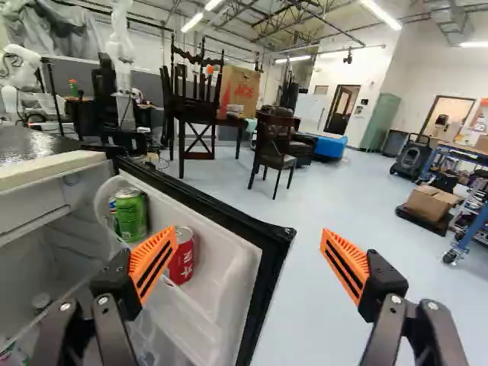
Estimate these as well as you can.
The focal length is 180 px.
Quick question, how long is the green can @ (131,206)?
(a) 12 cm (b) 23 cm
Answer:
(a) 12 cm
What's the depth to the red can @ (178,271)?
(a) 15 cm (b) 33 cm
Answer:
(b) 33 cm
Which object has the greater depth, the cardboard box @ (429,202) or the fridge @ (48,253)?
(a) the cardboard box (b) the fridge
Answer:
(a) the cardboard box
